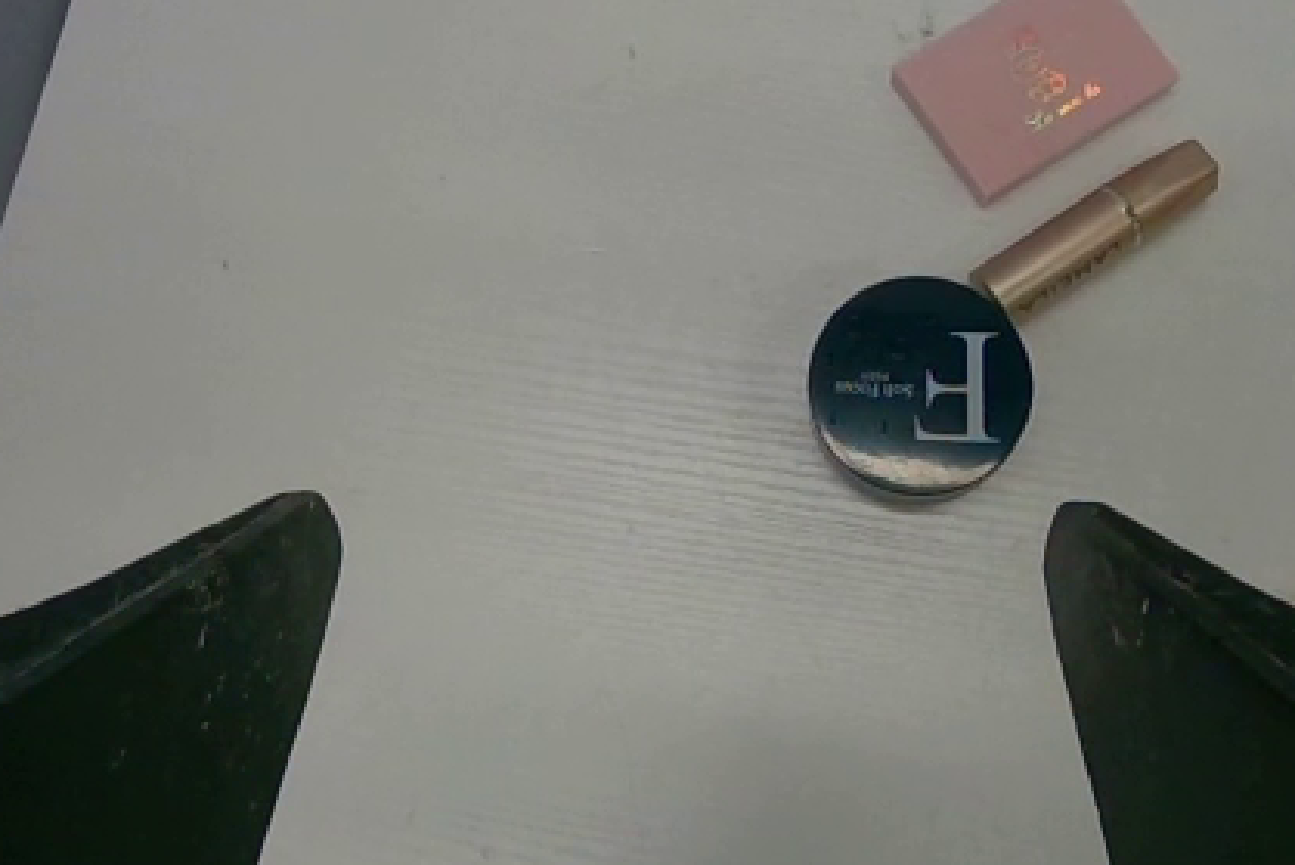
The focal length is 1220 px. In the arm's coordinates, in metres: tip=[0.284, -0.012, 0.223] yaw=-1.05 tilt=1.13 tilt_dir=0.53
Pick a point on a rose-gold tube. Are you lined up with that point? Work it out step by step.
Rose-gold tube: at (1027, 274)
Going straight down, the gripper lands at: (739, 618)
Gap right in the picture ≈ 0.084 m
Gap up in the picture ≈ 0.097 m
Picture right, in the arm's axes = (cos(yaw), sin(yaw)) = (cos(-1.05), sin(-1.05)) = (0.498, -0.867)
Picture up, in the arm's axes = (-sin(yaw), cos(yaw)) = (0.867, 0.498)
Move = gap right * picture right + gap up * picture up = 0.084 * (0.498, -0.867) + 0.097 * (0.867, 0.498) = (0.126, -0.025) m
Target = tip + move = (0.284, -0.012) + (0.126, -0.025) = (0.410, -0.037) m
Length of the move = sqrt(0.126^2 + (-0.025)^2) = 0.128 m
Lined up (within 0.02 m)? 0.128 >= 0.02, so no
